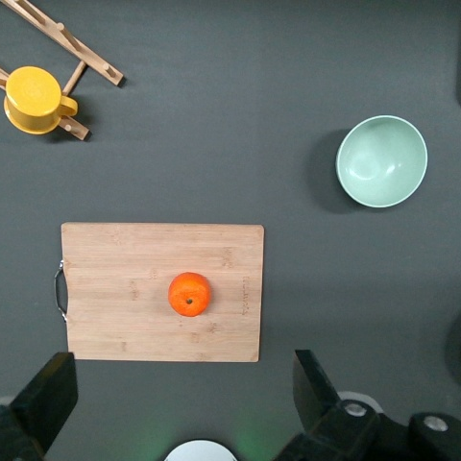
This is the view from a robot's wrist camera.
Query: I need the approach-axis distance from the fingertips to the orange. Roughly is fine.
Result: I'd say 401 mm.
